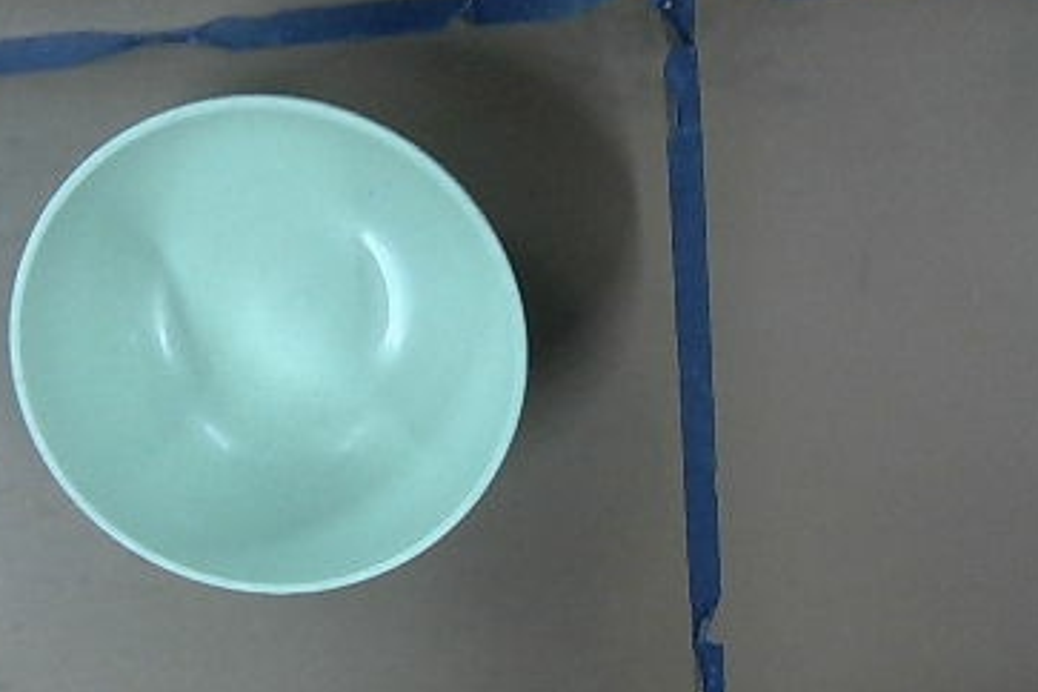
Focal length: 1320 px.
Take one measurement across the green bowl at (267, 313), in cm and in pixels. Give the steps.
Real span ≈ 13.5 cm
Edge pixels: (10, 343), (524, 343)
Span in pixels = 524 - 10 = 514 px
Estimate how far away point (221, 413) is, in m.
0.40
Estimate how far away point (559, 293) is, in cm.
39.4
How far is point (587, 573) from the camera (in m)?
0.42
